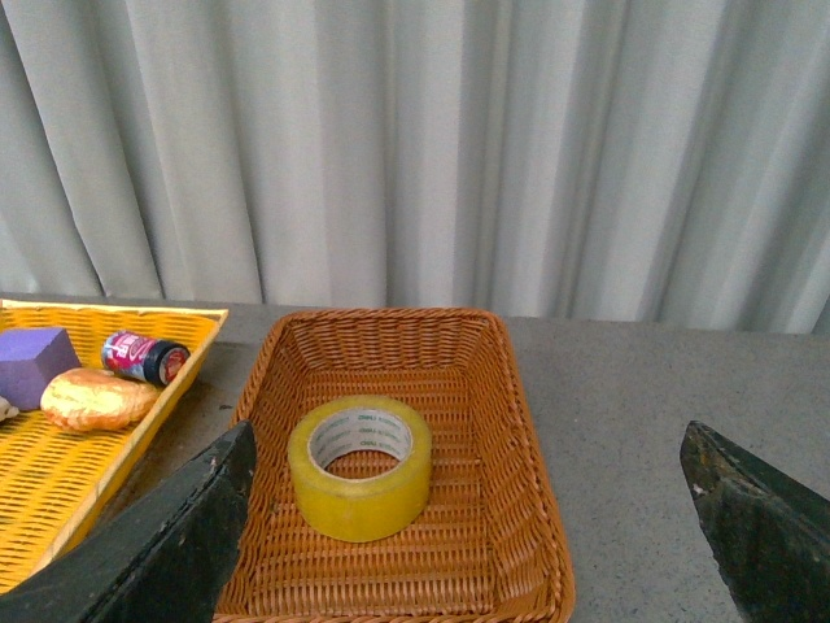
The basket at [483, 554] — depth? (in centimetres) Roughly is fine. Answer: 38 cm
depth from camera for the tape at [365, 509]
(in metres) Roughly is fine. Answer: 0.36 m
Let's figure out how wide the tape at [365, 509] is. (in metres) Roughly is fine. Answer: 0.10 m
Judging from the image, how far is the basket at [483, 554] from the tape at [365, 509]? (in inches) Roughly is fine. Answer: 4 in
